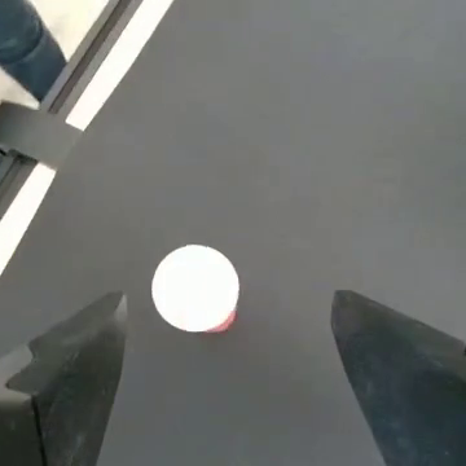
the white cap located at (196, 277) width:
1.1 inches
the white cap located at (196, 277) distance to camera:
5.2 inches
